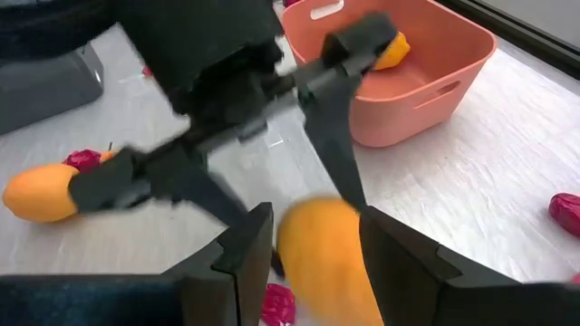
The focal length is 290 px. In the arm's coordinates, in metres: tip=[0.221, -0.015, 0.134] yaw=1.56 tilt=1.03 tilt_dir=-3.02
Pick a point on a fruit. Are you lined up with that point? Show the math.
Fruit: at (327, 254)
Going straight down, the gripper lands at: (332, 251)
Gap right in the image ≈ -0.002 m
Gap up in the image ≈ -0.001 m
Image right, in the arm's axes = (cos(yaw), sin(yaw)) = (cos(1.56), sin(1.56)) = (0.011, 1.000)
Image up, in the arm's axes = (-sin(yaw), cos(yaw)) = (-1.000, 0.011)
Move = gap right × image right + gap up × image up = -0.002 × (0.011, 1.000) + (-0.001) × (-1.000, 0.011) = (0.001, -0.002) m
New position = tip + move = (0.221, -0.015) + (0.001, -0.002) = (0.222, -0.017) m
Length of the move = √(0.001² + (-0.002)²) = 0.002 m
Lined up (within 0.02 m)? 0.002 < 0.02, so yes
